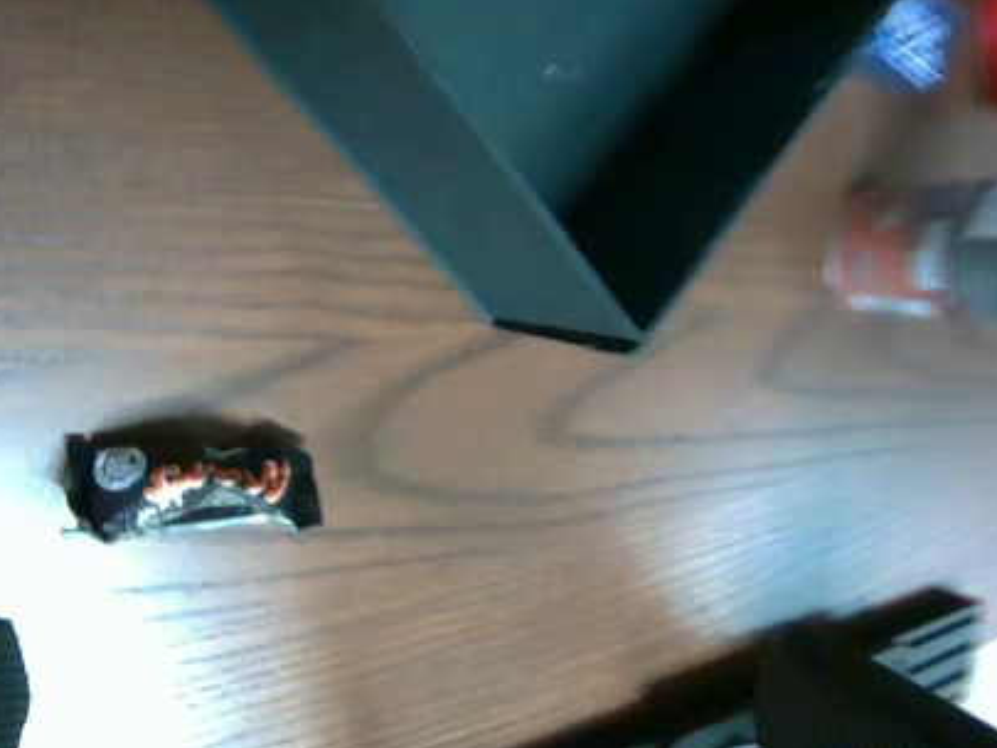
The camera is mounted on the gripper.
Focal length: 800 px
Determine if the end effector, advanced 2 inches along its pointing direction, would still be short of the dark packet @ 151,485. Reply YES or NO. YES
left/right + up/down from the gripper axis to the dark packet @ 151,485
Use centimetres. 7.0 to the left, 6.4 down
